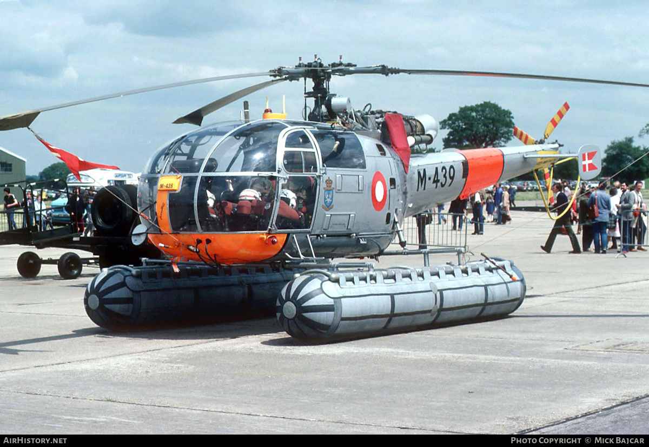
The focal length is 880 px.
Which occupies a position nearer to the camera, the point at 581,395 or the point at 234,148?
the point at 581,395

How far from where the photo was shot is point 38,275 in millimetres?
18938

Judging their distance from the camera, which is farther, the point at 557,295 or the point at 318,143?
the point at 557,295

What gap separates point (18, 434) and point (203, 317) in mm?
5594

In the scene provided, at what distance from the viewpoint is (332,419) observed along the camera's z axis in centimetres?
600

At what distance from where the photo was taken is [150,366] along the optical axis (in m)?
8.16

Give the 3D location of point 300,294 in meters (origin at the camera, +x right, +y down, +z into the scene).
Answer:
(-0.25, 0.73, 9.12)

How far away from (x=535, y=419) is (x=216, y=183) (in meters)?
4.65

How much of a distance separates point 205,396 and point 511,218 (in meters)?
37.4

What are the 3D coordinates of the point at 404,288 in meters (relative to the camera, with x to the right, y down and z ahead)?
(0.90, 0.73, 9.92)

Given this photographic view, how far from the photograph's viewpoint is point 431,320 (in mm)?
10297

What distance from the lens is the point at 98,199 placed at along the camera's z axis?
1573cm

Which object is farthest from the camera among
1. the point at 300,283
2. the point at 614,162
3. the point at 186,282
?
the point at 614,162

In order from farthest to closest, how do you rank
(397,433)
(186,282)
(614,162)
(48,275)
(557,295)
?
(614,162) → (48,275) → (557,295) → (186,282) → (397,433)

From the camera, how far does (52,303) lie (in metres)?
13.6

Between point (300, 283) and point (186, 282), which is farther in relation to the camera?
point (186, 282)

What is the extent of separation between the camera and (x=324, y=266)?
10.0m

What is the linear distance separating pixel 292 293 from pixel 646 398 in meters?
3.82

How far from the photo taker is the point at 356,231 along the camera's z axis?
1076 cm

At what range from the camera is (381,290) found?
9.65 m

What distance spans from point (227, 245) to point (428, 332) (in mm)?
2578

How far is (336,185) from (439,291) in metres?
1.73

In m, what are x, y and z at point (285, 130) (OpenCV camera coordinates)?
(-0.44, -1.05, 9.96)
